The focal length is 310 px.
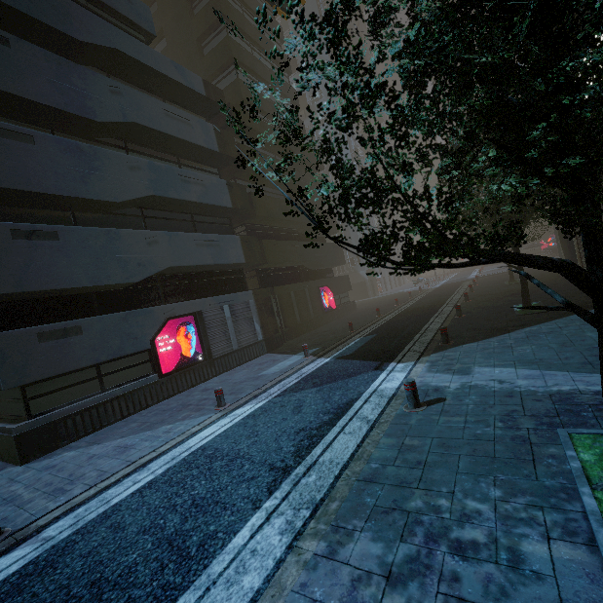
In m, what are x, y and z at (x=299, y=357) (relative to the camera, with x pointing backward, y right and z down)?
(-13.77, -0.10, 2.47)

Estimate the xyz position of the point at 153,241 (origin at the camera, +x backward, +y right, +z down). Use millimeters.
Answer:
(-12352, -5899, -2386)

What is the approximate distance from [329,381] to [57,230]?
9613 mm

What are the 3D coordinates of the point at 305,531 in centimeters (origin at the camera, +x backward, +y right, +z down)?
(-361, 4, 269)

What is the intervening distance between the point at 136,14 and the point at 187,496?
810 inches

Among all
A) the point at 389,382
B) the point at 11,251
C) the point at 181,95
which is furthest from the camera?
the point at 181,95

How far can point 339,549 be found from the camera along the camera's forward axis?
3220 mm

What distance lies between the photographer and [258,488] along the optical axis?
4705 mm

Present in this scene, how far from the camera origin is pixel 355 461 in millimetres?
4812

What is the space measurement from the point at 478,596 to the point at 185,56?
32072 millimetres

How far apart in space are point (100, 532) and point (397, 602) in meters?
4.30

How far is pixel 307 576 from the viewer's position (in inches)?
118

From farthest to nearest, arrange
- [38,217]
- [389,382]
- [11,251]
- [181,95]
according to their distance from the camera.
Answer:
[181,95] > [38,217] > [11,251] > [389,382]

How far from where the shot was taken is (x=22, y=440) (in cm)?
803

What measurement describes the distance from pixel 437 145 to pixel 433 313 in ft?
46.3

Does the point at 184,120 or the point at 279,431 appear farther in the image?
the point at 184,120

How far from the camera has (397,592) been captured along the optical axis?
2655 mm

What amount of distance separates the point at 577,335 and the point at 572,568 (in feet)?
25.1

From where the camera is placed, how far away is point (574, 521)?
295 cm

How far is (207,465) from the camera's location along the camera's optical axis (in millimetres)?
5807

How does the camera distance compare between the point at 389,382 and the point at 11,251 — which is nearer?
the point at 389,382

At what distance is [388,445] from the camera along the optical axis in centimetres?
499
